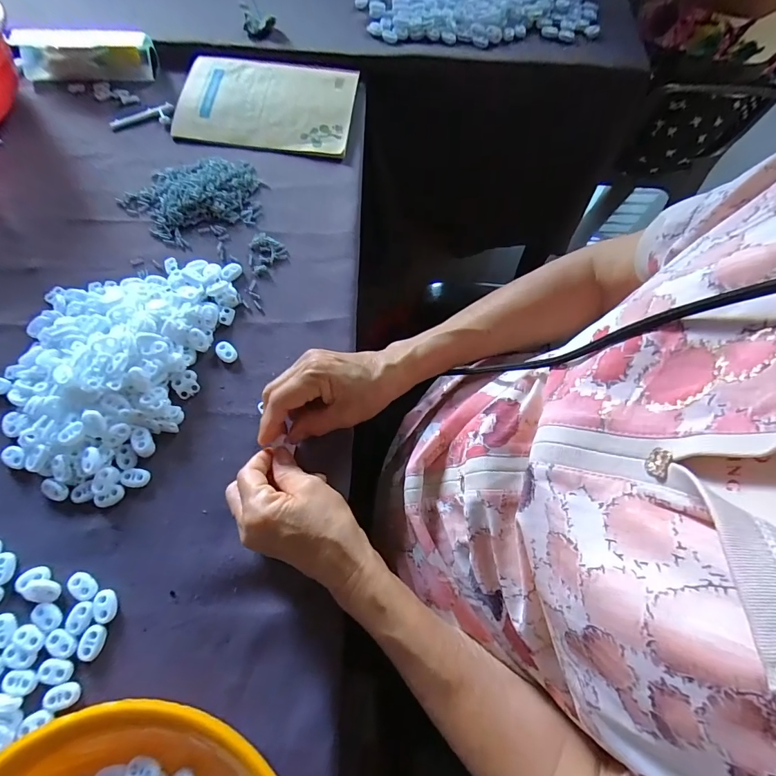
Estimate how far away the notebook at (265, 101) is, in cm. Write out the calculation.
Edge pixels: (179, 94), (352, 115)
Actual size ~ 21.1 cm
Size in pixels = sqrt((352 - 179)**2 + (115 - 94)**2) = 174 px
Focal length ~ 400 px
Depth = focal length * actual size / size in pixels = 400 * 21.1 / 174 = 48.5 cm
